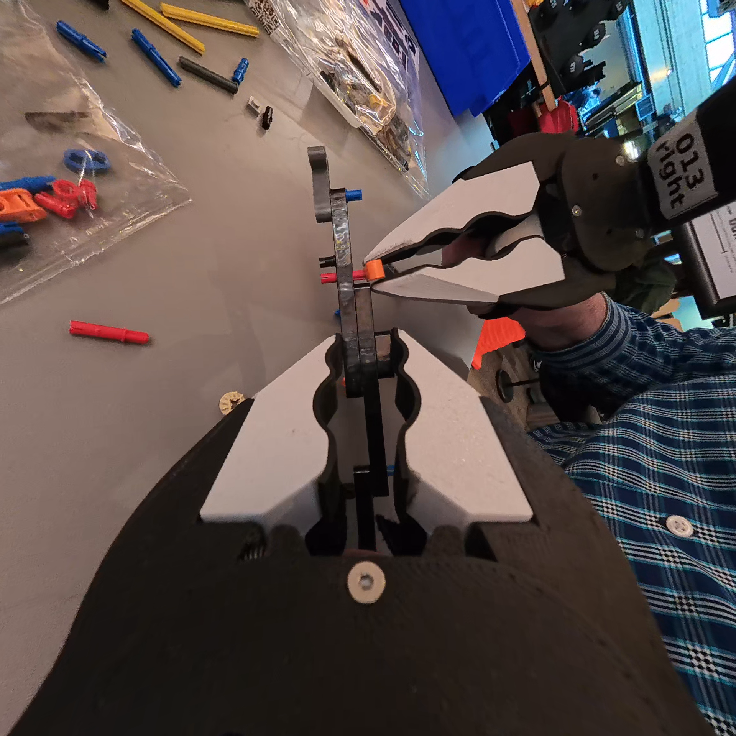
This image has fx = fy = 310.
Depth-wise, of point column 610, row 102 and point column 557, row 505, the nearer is point column 557, row 505.
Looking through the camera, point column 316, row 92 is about 254mm away.
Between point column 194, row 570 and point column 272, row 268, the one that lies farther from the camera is point column 272, row 268.
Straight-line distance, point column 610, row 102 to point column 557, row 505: 3155mm.
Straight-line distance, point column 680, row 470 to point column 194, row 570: 293mm.
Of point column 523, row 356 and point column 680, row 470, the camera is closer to point column 680, row 470.
